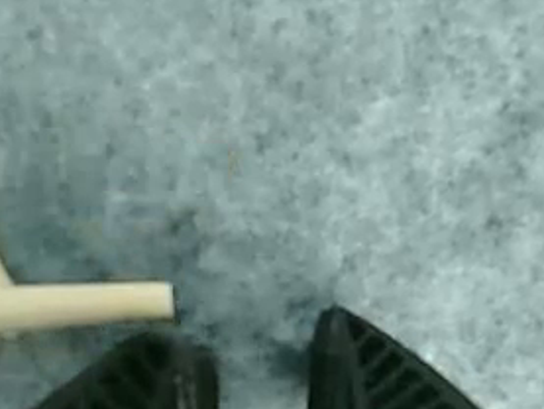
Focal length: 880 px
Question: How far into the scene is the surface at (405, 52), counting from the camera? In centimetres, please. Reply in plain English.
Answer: The surface at (405, 52) lies at roughly 11.4 centimeters from the camera.

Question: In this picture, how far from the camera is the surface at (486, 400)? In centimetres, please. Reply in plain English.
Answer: The range from the camera to the surface at (486, 400) is 12.2 centimeters.

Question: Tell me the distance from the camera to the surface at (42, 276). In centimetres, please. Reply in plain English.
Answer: Along the camera's viewing axis, the surface at (42, 276) is 11.4 centimeters out.

